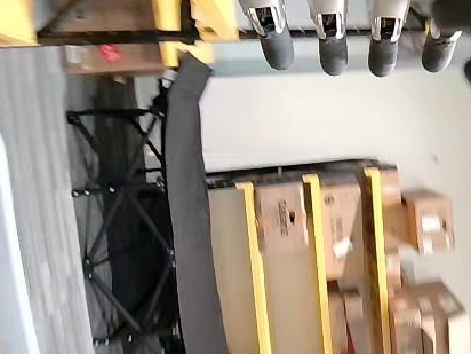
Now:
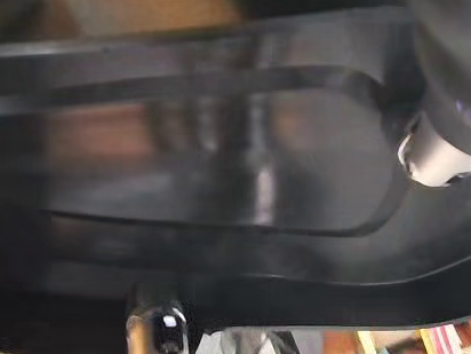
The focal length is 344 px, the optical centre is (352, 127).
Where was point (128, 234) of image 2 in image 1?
out of view
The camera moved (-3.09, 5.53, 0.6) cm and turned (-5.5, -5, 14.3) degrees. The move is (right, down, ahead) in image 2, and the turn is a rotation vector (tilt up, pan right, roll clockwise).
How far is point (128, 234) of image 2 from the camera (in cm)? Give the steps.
Same point in image 1: out of view, so can't triangulate
Depth by eye ≈ 12.4 cm
